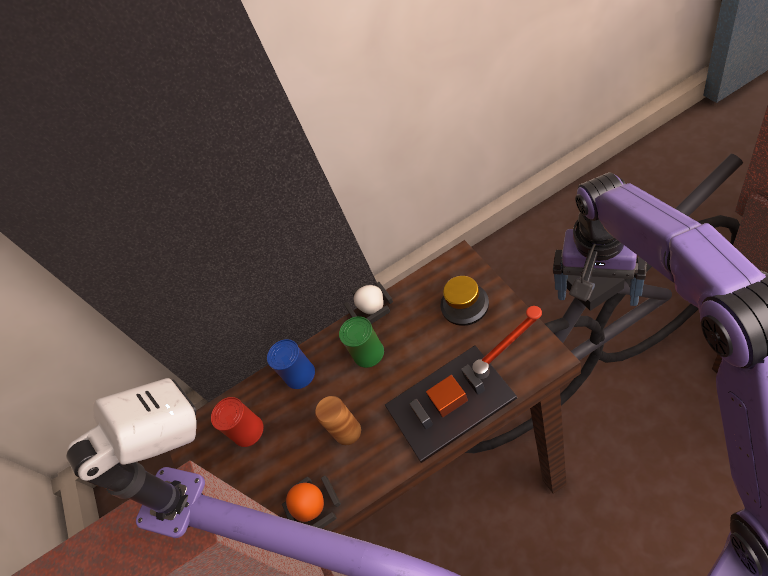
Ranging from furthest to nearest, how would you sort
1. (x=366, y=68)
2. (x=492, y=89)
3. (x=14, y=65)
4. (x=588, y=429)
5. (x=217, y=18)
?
(x=492, y=89) > (x=588, y=429) > (x=366, y=68) > (x=217, y=18) > (x=14, y=65)

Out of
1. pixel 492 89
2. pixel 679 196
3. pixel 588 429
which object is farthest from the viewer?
pixel 679 196

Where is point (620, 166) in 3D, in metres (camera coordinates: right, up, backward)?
(0.971, 0.499, -2.431)

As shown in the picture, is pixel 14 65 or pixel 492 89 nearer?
pixel 14 65

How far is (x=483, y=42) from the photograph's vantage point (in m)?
1.856

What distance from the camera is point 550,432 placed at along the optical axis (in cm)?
140.9

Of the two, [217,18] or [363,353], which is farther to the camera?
[217,18]

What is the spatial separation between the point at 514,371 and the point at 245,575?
0.612m

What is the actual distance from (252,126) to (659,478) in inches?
59.82

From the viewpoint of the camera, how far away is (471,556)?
1.752 meters

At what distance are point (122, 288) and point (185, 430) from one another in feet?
4.130

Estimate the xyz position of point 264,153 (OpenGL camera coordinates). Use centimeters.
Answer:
(-32.1, 36.2, -159.1)

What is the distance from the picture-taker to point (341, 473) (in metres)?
1.136

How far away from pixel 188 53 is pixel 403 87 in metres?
0.706

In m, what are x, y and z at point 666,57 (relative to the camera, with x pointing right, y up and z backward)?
(1.114, 0.909, -2.335)

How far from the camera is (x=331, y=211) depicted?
1843mm

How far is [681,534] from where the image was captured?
5.386 feet

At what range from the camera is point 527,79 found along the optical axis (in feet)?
6.724

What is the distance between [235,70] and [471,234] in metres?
1.214

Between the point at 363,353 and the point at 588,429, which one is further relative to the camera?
the point at 588,429

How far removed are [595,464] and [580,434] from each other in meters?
0.101

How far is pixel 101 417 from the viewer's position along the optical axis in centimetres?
51.1

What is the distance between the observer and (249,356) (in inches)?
82.71
